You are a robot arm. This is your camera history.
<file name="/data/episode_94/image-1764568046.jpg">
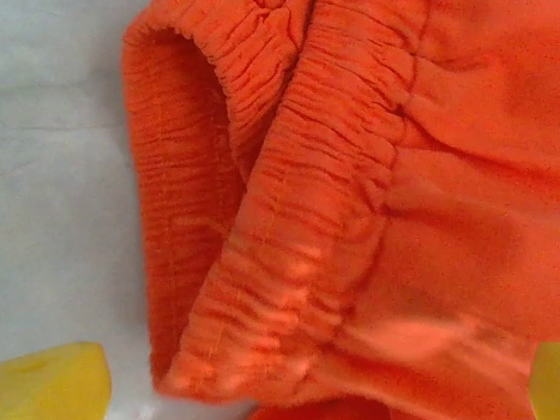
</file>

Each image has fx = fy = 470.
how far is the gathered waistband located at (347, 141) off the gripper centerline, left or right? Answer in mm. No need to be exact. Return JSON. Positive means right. {"right_mm": 9}
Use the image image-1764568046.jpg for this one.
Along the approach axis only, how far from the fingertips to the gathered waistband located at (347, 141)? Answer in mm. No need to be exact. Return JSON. {"answer_mm": 70}
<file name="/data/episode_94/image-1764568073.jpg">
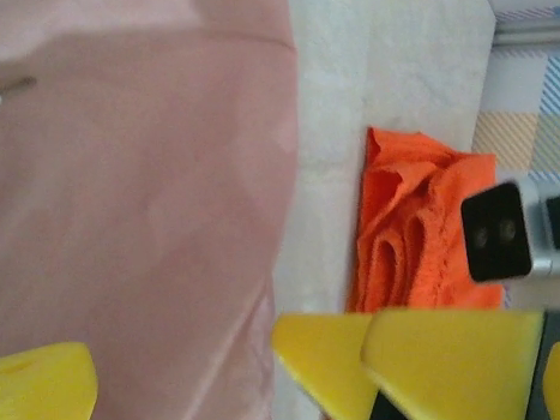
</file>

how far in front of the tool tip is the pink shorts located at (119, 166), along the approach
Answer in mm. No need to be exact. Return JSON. {"answer_mm": 114}
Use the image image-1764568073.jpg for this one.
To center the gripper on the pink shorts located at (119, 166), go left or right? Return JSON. {"answer": "left"}
